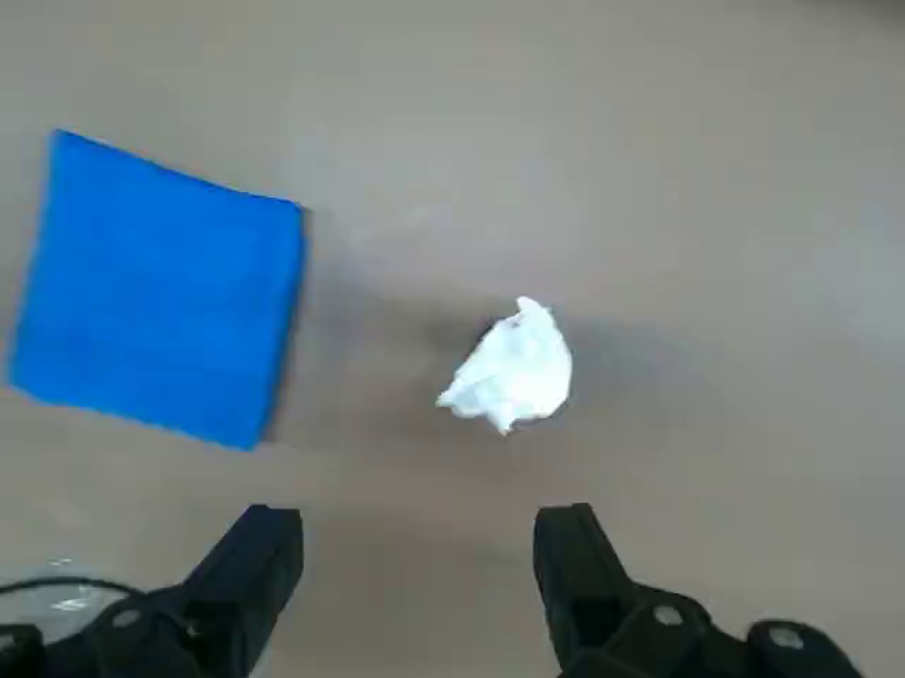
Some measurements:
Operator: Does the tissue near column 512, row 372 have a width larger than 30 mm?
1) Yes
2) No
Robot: 1) Yes
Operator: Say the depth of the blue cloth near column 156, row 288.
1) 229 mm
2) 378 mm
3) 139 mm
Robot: 2) 378 mm
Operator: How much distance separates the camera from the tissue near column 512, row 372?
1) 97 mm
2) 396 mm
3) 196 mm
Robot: 2) 396 mm
